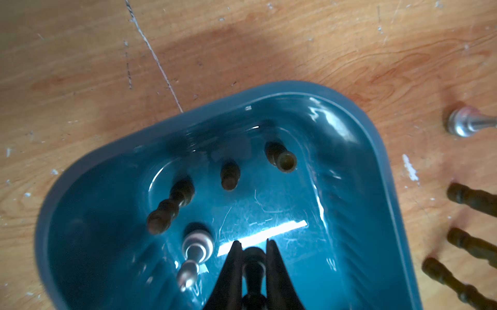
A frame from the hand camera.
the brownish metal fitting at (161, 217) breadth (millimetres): 12
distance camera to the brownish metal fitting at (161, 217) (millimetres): 94
